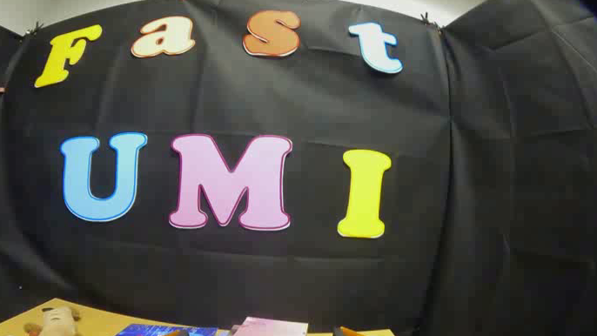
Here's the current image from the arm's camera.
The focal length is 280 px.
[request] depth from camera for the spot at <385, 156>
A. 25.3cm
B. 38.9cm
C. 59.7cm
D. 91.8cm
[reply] D
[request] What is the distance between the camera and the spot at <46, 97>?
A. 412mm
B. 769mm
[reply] B
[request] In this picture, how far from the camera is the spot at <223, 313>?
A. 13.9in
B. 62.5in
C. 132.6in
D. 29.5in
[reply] D
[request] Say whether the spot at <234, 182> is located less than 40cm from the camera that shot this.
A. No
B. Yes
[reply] A
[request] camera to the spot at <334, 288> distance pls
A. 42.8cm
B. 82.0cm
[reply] B
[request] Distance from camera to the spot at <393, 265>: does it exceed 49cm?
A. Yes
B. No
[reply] A
